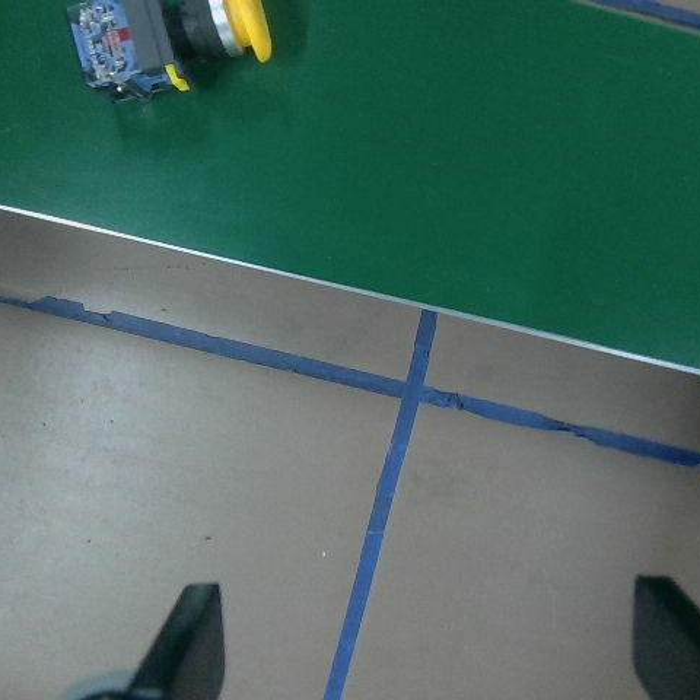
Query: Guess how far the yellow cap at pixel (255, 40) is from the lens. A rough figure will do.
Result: 298 mm
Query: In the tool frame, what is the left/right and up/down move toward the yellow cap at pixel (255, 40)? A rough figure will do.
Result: left 64 mm / up 177 mm
